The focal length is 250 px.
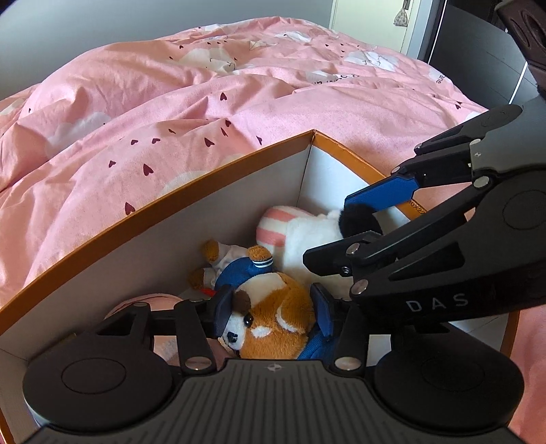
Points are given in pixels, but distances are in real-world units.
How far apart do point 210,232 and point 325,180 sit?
0.10m

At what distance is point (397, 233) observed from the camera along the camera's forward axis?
0.299 ft

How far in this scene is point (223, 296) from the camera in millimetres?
119

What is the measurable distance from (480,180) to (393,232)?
1.68 inches

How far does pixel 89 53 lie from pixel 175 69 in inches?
8.02

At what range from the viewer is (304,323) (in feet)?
0.46

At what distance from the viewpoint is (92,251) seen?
0.367 ft

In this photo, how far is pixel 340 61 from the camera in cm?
60.0

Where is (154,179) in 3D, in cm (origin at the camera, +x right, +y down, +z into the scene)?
(-11.8, -4.8, 22.9)

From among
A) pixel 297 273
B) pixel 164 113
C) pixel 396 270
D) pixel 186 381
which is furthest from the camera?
pixel 164 113

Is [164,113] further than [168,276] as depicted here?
Yes

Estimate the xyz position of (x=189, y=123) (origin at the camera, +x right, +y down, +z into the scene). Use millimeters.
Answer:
(-114, -140, 310)

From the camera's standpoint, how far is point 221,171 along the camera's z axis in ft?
0.49

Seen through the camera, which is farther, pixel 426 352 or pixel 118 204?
pixel 118 204

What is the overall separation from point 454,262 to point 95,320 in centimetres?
20.6

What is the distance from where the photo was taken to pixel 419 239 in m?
0.08

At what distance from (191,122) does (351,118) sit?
0.21m

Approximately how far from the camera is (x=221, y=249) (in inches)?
7.45

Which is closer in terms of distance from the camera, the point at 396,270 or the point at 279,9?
the point at 396,270

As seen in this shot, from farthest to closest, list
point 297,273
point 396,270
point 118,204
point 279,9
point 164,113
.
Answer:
1. point 279,9
2. point 164,113
3. point 118,204
4. point 297,273
5. point 396,270

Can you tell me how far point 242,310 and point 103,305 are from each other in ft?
0.32

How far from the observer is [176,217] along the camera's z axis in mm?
147

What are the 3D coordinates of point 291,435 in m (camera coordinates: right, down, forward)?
(0.003, 0.041, 0.038)
